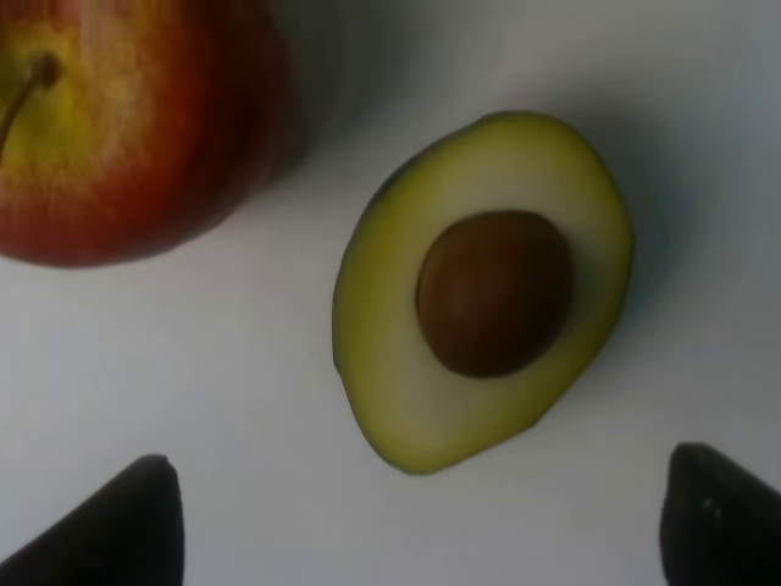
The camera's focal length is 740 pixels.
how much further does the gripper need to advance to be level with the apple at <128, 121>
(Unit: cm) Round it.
4
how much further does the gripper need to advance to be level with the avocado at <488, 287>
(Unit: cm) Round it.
4
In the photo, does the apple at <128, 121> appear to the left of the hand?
yes
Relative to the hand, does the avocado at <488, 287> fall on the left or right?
right
